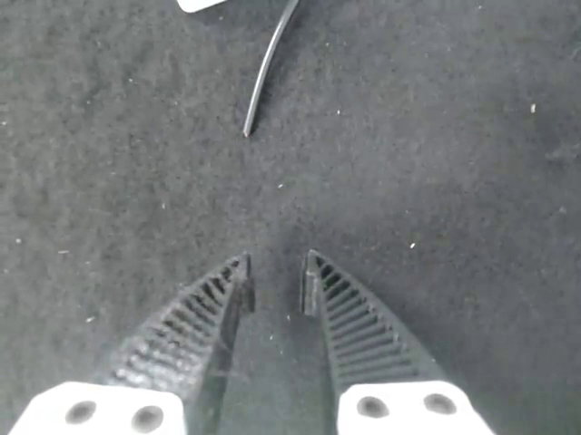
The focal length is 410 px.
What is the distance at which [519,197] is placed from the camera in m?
0.124

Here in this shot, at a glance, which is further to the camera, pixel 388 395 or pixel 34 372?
pixel 34 372

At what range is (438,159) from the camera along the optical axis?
5.04 inches

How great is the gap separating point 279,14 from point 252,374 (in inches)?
4.61

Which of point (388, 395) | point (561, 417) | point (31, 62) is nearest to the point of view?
point (388, 395)

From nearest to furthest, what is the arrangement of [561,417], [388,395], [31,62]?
[388,395]
[561,417]
[31,62]

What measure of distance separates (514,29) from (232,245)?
0.365ft

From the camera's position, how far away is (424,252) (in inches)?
4.98

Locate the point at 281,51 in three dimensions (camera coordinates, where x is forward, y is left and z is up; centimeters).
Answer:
(13.6, 0.1, 5.3)

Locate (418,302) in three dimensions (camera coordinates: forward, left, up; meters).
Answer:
(0.126, -0.040, -0.028)

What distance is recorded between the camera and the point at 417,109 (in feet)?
0.426

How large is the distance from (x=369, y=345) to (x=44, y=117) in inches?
5.17

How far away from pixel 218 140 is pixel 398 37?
0.219 ft

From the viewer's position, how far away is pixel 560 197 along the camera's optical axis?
123mm

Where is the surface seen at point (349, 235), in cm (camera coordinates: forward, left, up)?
(12.9, -2.0, -0.7)

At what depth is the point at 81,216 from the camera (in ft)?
0.460

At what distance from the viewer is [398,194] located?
129mm

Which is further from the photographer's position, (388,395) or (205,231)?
(205,231)

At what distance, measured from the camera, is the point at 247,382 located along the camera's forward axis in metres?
0.131

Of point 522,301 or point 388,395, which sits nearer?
point 388,395

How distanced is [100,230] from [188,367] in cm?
7.8

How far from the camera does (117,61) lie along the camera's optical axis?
5.59 inches

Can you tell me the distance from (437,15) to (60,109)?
129 mm
